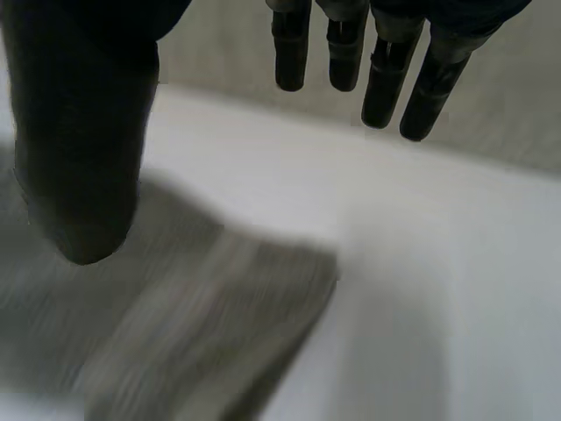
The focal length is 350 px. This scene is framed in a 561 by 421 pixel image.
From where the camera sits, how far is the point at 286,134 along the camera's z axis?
0.57 metres

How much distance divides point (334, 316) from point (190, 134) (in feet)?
1.27

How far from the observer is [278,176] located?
1.470ft

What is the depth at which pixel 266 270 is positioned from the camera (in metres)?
0.31

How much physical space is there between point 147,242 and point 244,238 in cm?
9.0

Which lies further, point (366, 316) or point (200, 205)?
point (200, 205)

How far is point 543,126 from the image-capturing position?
46.3 centimetres

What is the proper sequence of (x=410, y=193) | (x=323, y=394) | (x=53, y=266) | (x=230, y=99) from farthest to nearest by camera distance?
(x=230, y=99), (x=410, y=193), (x=53, y=266), (x=323, y=394)

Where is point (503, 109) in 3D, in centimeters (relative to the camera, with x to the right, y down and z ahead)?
(31.2, -13.6, 47.2)

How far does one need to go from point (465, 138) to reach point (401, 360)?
401 millimetres

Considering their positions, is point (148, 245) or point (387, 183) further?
point (387, 183)

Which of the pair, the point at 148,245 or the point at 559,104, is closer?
the point at 148,245

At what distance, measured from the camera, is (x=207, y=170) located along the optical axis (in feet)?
1.47

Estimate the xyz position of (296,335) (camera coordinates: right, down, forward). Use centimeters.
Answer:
(1.4, 9.3, 25.2)

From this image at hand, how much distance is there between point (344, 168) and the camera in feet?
1.58

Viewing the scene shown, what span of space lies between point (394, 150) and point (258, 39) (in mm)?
288

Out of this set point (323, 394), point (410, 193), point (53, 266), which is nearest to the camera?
point (323, 394)

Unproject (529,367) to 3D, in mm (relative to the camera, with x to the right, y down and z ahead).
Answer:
(169, 107, 229)

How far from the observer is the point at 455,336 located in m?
0.24

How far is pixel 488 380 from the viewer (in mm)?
219

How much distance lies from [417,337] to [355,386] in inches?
2.49

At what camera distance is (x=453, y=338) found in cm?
24.4

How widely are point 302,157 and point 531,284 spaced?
30.8cm
